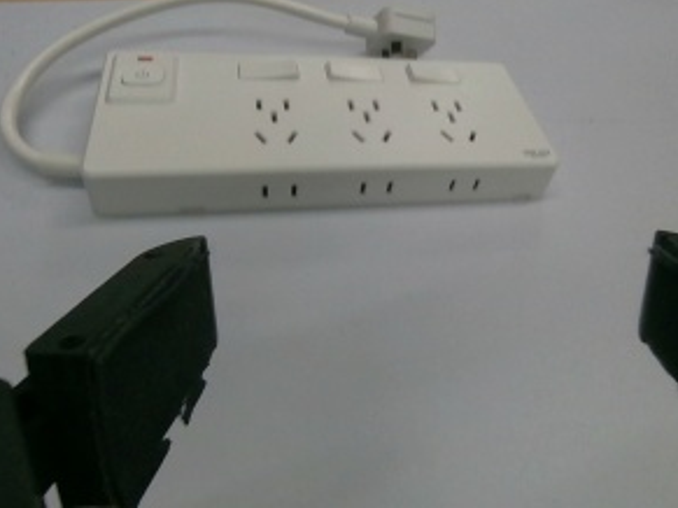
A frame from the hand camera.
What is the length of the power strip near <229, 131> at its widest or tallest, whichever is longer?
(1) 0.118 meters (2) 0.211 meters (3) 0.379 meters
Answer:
(2)
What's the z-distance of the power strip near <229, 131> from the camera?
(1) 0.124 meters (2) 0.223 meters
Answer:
(2)
